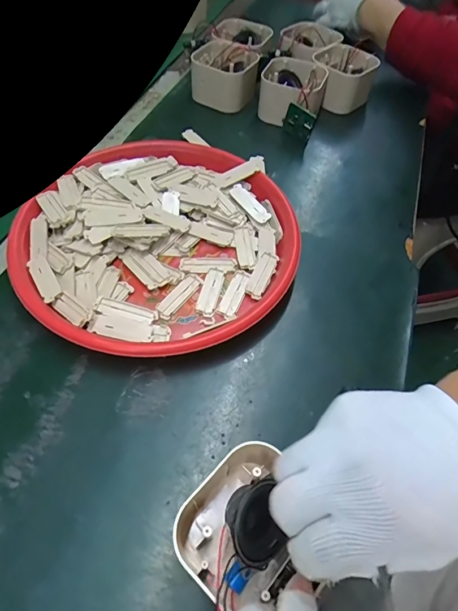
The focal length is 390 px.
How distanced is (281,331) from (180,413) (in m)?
0.13

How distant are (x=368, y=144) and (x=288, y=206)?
21.5 centimetres

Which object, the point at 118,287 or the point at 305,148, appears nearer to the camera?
the point at 118,287

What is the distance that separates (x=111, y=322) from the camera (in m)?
0.36

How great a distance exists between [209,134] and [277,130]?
0.10m

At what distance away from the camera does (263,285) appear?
401 millimetres

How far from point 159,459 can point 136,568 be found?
73 millimetres

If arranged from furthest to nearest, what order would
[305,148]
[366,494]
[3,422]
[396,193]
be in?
[305,148], [396,193], [3,422], [366,494]

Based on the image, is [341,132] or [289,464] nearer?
[289,464]

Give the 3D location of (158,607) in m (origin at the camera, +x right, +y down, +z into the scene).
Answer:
(-0.047, 0.200, 0.256)

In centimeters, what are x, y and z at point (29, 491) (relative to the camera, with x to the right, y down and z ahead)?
(-15.0, 14.0, 29.0)

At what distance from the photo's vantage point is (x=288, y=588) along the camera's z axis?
0.692 ft

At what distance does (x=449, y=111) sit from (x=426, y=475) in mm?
697

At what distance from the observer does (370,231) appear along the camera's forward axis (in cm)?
45.9

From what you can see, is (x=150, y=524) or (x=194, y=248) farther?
(x=194, y=248)

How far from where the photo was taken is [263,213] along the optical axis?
1.463 feet

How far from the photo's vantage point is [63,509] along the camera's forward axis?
28.5 cm

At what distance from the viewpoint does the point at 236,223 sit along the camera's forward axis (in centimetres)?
43.7

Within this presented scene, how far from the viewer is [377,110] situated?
0.61 meters

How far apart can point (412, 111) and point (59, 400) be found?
2.145ft

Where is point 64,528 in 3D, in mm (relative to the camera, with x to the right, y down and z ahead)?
(-118, 161, 278)

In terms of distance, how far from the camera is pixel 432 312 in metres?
1.13

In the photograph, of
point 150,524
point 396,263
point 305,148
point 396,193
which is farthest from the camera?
point 305,148
